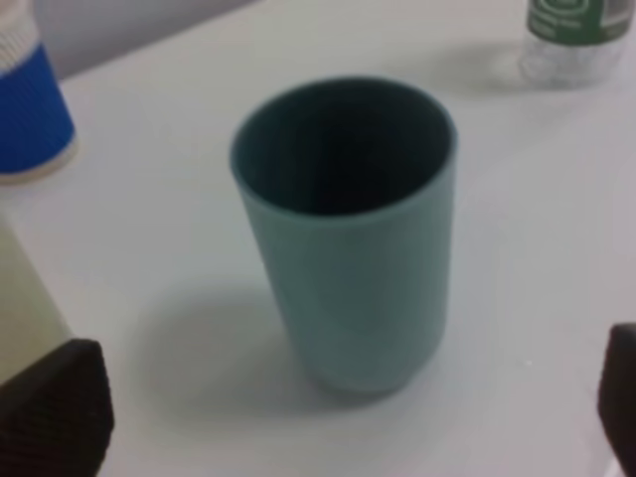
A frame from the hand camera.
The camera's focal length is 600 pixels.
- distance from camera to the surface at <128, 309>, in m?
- I'd estimate 0.318 m.
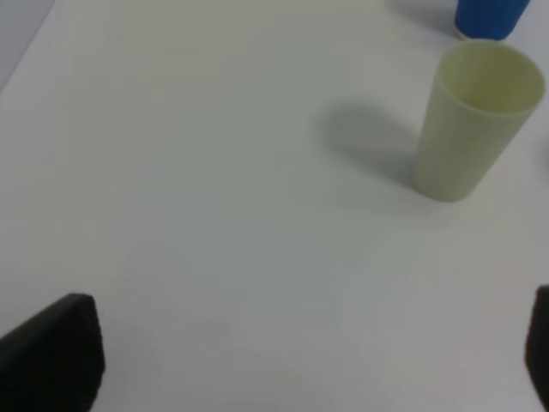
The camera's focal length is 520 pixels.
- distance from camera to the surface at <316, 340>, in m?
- I'd estimate 0.339 m.
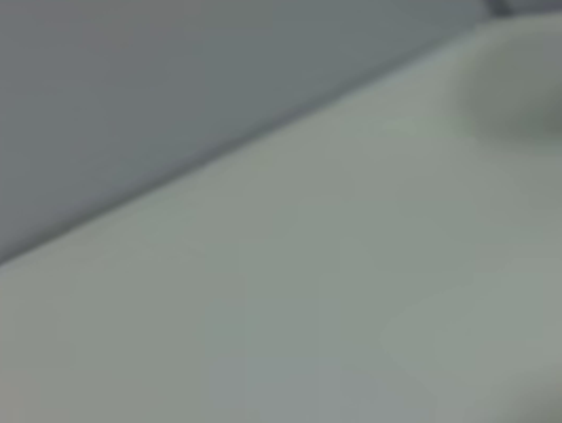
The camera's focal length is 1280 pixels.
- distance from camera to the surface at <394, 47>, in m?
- I'd estimate 0.626 m.
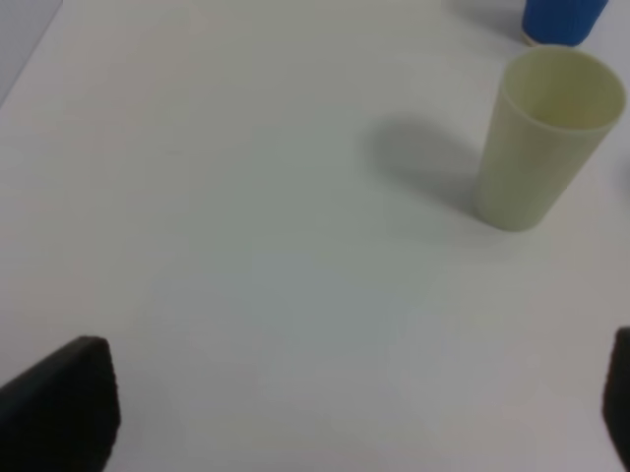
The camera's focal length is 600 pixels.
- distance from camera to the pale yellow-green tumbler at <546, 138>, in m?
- I'd estimate 0.326 m.
